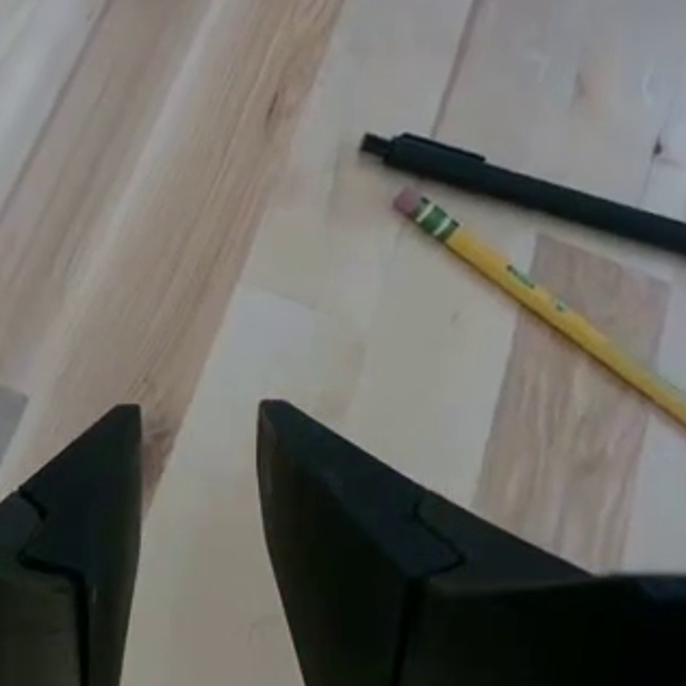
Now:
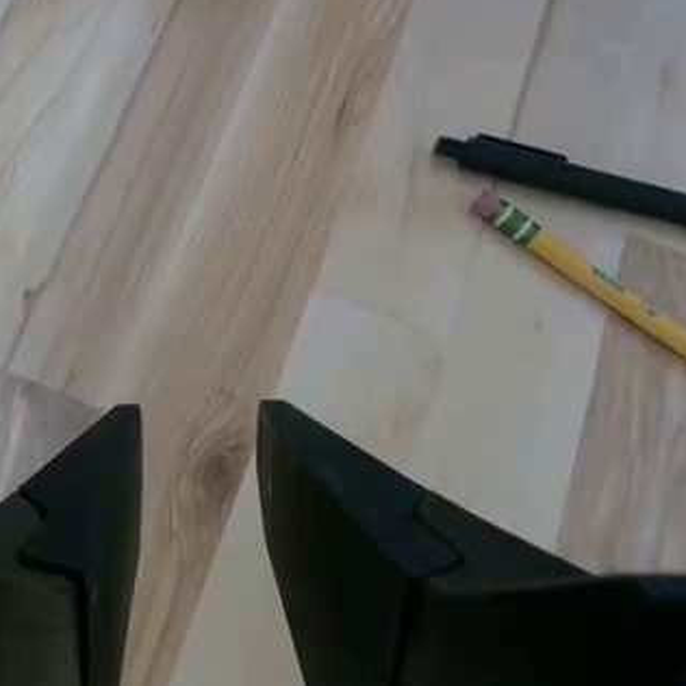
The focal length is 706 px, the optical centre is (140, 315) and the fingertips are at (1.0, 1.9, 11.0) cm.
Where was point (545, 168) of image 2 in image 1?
[465, 167]
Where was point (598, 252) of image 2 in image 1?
[512, 250]
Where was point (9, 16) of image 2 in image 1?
out of view
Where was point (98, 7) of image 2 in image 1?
out of view
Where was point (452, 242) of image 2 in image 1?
[375, 236]
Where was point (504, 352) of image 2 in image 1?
[422, 345]
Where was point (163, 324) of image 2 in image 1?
[90, 313]
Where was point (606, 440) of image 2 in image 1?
[515, 431]
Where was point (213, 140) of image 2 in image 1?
[145, 130]
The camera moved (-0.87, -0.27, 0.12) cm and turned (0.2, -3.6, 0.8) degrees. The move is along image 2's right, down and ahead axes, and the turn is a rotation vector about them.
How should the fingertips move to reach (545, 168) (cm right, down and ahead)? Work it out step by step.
Same point in image 1: (465, 167)
Lens distortion: small, but the shift is too small to rely on once the turn is undone
Depth by eye ≈ 22.0 cm
Right of the camera ≈ 12.8 cm
Down from the camera ≈ -4.6 cm
From the fingertips = (right, down, depth) - fingertips = (12.8, -4.6, 22.0) - (1.0, 1.9, 11.0) = (11.8, -6.5, 11.0) cm
Between the fingers? no
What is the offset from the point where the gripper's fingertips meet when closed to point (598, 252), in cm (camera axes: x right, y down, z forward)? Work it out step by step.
Same point in image 1: (512, 250)
Lens distortion: small, but the shift is too small to rely on once the turn is undone
Depth by eye ≈ 21.9 cm
Right of the camera ≈ 14.4 cm
Down from the camera ≈ -2.0 cm
From the fingertips = (right, down, depth) - fingertips = (14.4, -2.0, 21.9) - (1.0, 1.9, 11.0) = (13.4, -3.9, 10.9) cm
Between the fingers? no
